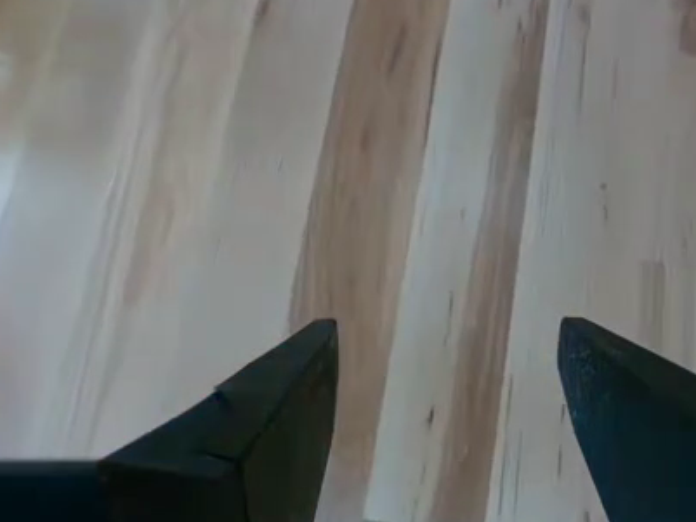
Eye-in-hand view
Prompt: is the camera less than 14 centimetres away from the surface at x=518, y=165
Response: no

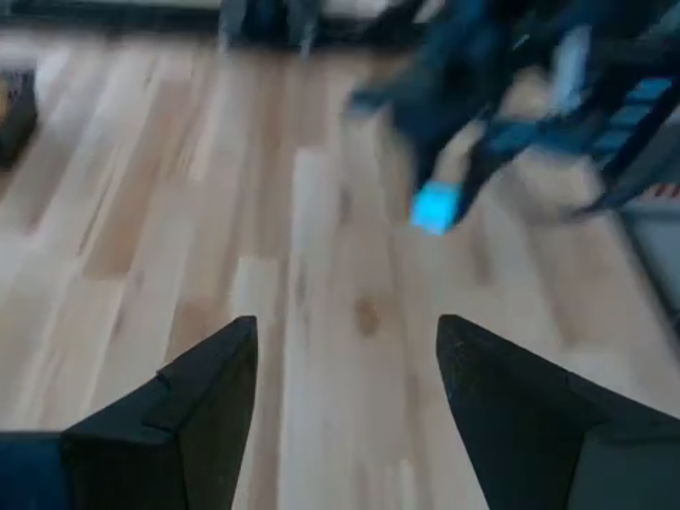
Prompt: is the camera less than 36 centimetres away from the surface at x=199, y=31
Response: no

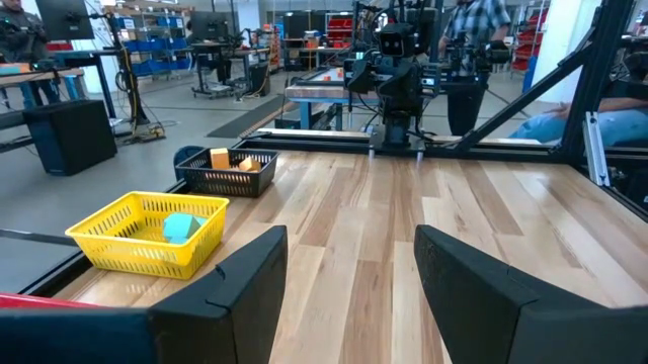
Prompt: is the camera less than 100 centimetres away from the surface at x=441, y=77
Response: yes

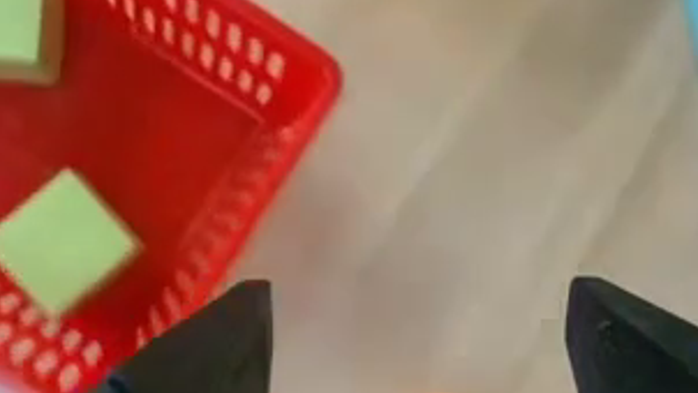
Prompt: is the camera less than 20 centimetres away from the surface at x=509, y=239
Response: no

